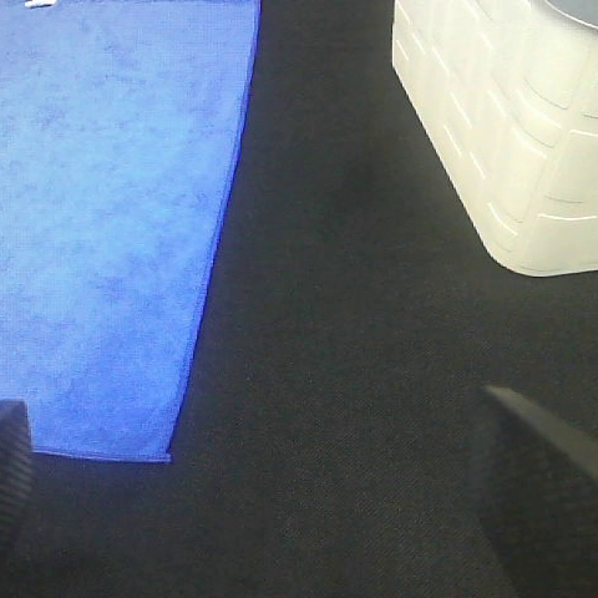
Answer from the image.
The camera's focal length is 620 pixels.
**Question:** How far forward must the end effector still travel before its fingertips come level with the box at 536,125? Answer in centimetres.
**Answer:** 23.3

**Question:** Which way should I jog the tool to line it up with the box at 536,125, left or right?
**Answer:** right

